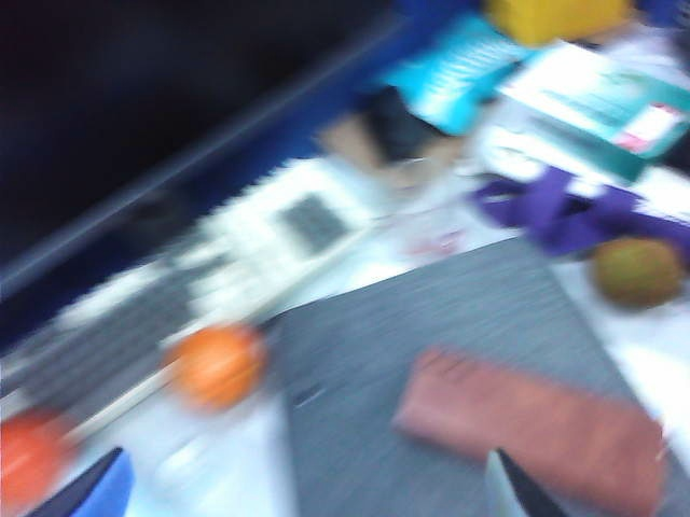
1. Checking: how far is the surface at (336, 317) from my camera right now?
454 mm
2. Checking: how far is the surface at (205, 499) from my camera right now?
411 mm
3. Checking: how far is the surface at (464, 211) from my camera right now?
538 mm
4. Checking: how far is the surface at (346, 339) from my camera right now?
437 mm
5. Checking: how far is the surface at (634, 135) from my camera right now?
421 mm
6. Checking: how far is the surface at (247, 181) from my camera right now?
617 mm
